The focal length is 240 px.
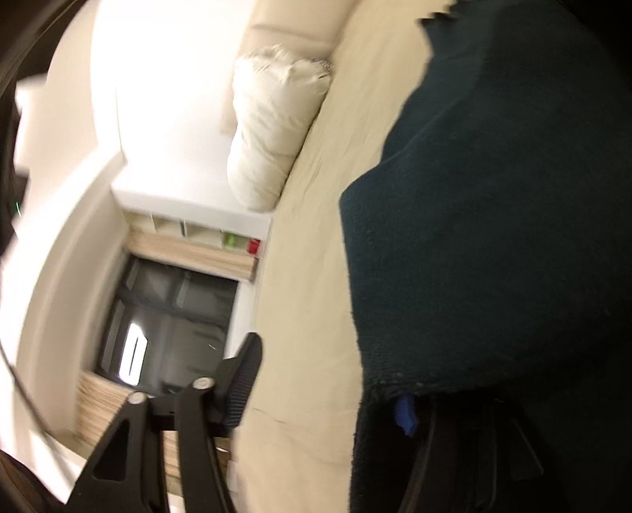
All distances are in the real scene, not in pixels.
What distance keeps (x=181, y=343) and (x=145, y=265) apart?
1.059 meters

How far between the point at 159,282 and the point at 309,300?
2845mm

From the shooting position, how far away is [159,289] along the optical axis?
2392mm

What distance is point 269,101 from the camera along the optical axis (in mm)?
769

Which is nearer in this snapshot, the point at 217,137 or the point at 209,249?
the point at 217,137

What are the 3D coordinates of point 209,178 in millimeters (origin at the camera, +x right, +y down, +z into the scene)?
(-1053, -936, 2091)

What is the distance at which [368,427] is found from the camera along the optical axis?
6.1 cm

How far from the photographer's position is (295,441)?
192 mm

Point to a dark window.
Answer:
(170, 315)

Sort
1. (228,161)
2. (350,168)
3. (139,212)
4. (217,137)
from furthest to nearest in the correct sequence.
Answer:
1. (139,212)
2. (217,137)
3. (228,161)
4. (350,168)

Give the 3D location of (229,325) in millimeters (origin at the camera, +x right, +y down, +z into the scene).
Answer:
(-972, 570, 2541)

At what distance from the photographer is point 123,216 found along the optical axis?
2.095m

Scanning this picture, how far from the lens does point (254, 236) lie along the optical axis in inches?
92.06

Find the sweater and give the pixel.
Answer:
[493, 236]

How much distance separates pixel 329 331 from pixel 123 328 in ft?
9.653

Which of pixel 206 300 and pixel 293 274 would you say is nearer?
pixel 293 274

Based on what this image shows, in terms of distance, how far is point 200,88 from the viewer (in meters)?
1.303

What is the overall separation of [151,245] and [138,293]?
58.8 centimetres

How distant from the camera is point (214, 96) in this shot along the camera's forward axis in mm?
1389
